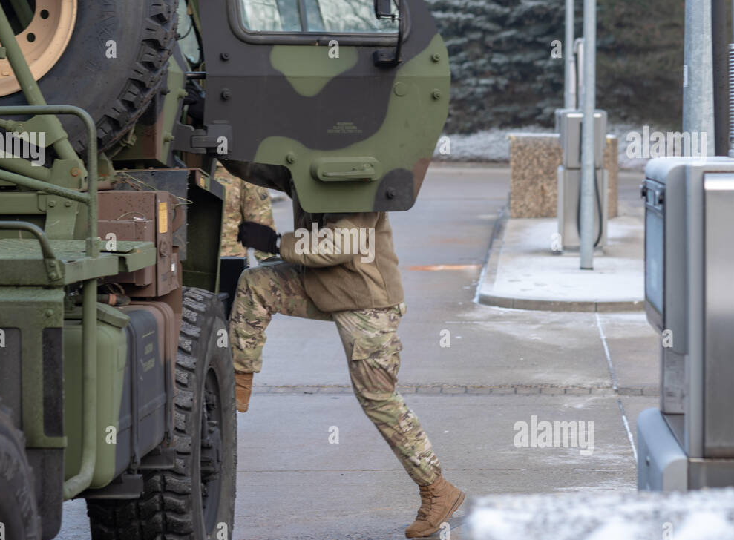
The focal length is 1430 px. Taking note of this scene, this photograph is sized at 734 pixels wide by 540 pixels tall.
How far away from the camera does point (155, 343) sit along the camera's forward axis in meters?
4.20

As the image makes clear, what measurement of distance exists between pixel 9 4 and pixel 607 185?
12.9 metres

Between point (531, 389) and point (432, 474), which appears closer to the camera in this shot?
point (432, 474)

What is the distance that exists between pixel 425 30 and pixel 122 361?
7.04 ft

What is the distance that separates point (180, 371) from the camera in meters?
4.55

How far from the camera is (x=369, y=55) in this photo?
540 centimetres

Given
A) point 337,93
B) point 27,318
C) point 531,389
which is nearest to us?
point 27,318

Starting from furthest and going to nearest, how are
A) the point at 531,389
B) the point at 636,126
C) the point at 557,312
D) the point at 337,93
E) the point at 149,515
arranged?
1. the point at 636,126
2. the point at 557,312
3. the point at 531,389
4. the point at 337,93
5. the point at 149,515

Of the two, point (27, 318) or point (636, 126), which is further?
point (636, 126)

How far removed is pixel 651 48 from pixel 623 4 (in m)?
1.61

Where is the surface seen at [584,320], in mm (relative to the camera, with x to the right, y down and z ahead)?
(1794, 420, 11854)

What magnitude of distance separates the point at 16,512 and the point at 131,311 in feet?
4.05

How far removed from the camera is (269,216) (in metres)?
8.16

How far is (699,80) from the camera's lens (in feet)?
26.6

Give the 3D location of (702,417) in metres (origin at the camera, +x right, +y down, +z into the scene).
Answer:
(0.77, 0.34, 3.30)

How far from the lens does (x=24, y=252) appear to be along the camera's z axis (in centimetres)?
355

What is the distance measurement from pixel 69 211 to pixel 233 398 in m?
1.19

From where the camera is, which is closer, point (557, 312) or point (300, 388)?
point (300, 388)

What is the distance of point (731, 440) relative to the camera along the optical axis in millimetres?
3299

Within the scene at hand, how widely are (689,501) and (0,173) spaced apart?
1.89m

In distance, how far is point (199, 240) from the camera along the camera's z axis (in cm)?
627

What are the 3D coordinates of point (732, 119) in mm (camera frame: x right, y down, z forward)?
(926, -382, 3649)

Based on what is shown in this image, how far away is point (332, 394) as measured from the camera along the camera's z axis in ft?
29.5
